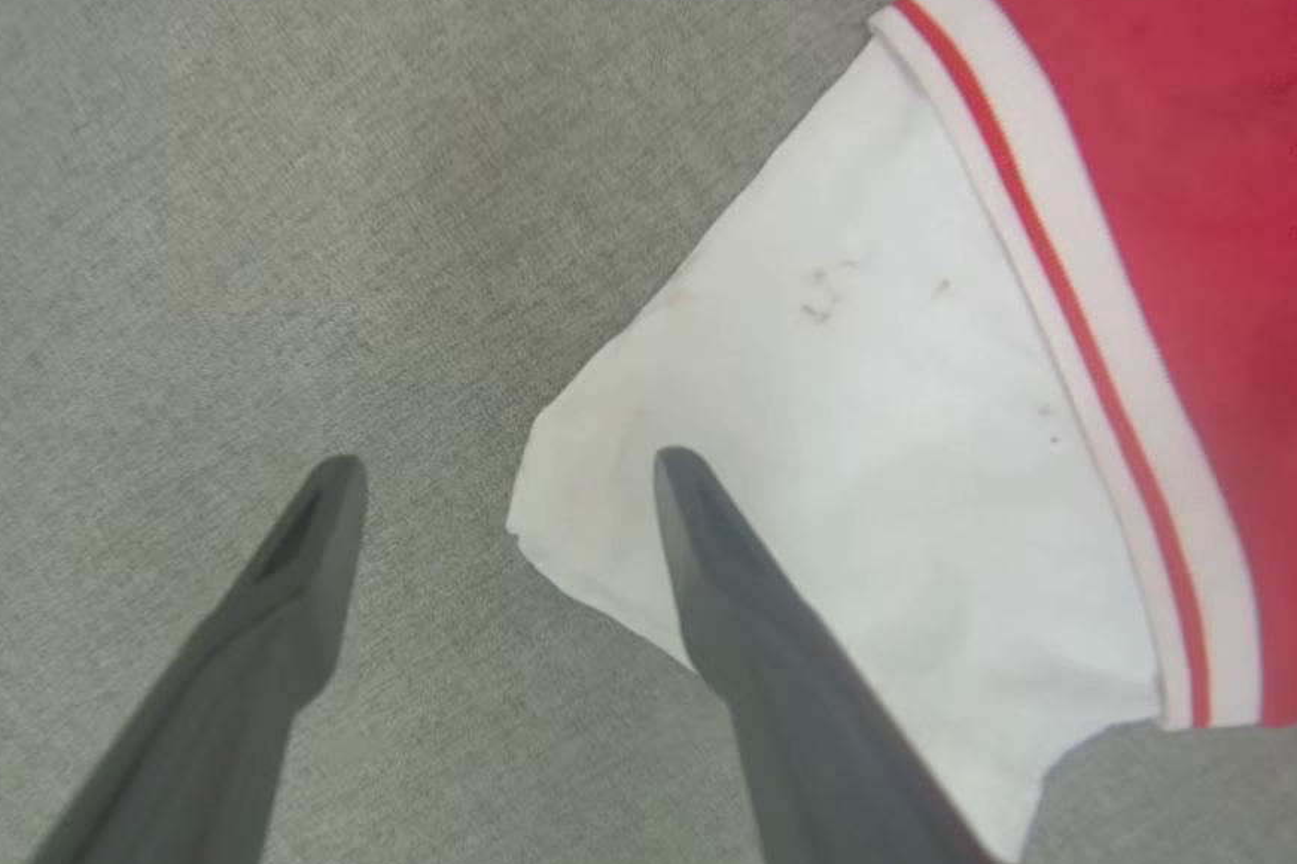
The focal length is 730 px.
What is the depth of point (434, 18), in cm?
16.2
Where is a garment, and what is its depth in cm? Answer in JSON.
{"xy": [830, 355], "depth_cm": 15.1}
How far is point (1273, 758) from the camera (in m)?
0.15
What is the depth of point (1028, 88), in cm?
14.5
